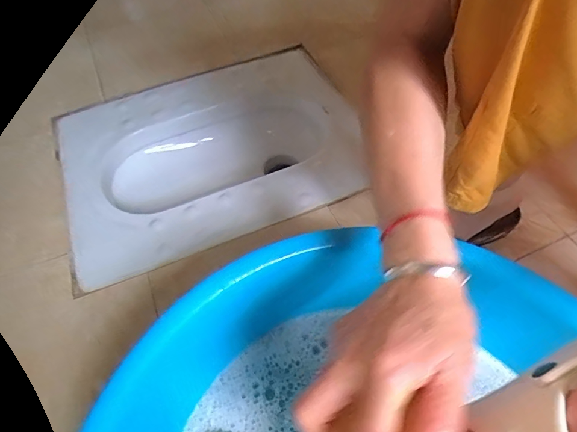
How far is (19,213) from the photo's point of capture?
639 millimetres

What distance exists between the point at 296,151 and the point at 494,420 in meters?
0.724

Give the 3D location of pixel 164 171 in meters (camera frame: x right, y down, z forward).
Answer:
(-0.258, -0.092, 0.797)

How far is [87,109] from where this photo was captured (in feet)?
2.377

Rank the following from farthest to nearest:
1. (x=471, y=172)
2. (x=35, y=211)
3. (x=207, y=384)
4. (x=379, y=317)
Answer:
(x=35, y=211) → (x=207, y=384) → (x=471, y=172) → (x=379, y=317)

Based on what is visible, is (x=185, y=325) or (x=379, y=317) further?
(x=185, y=325)

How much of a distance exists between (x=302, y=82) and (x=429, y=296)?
0.692 metres

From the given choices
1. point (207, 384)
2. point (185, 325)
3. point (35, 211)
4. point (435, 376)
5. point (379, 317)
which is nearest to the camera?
point (435, 376)

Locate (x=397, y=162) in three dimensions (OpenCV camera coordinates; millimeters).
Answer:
(84, -41, 295)

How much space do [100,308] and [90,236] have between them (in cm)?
12.8

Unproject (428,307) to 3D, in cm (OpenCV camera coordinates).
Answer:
(8.6, 5.6, 23.6)

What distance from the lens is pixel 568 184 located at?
0.622 metres

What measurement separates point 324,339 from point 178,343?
0.171 meters

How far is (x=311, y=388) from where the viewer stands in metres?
0.238

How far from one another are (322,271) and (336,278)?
22mm

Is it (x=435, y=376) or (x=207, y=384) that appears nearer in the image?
(x=435, y=376)

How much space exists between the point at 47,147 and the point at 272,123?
0.439 meters

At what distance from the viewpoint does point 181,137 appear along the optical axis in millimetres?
799

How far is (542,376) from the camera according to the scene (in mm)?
219

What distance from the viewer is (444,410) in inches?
8.12

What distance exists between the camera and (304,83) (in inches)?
33.15

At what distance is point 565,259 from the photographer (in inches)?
21.94
